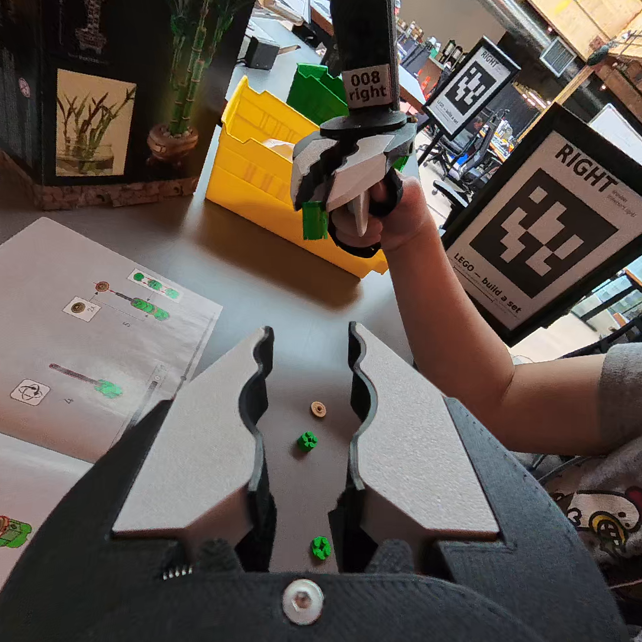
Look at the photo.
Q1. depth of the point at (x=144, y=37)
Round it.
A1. Around 0.30 meters

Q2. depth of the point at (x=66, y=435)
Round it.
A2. Around 0.21 meters

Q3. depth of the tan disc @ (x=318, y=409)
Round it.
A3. Around 0.35 meters

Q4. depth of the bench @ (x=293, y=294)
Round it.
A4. Around 0.46 meters

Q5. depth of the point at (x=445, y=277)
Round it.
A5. Around 0.38 meters

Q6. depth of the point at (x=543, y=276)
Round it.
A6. Around 0.63 meters

